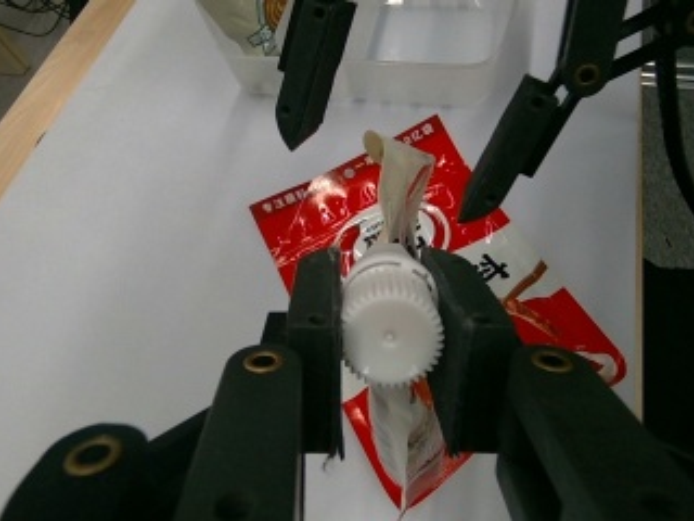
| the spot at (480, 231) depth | 13 in. |
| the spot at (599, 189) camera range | 13 in. |
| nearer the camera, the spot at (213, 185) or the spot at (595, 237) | The spot at (595, 237). |
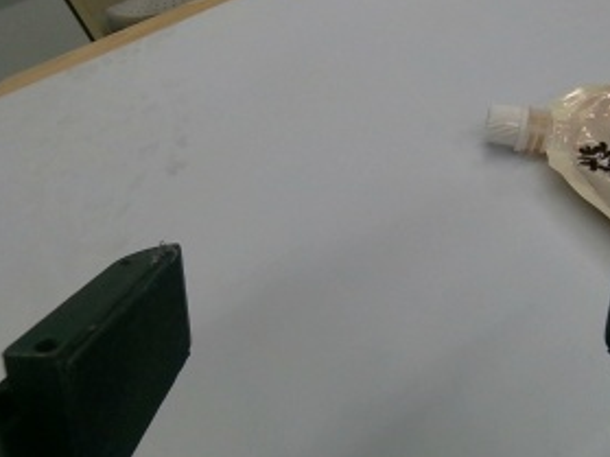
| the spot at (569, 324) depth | 6 in. |
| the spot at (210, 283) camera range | 8 in. |
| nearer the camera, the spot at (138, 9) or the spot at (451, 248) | The spot at (451, 248). |
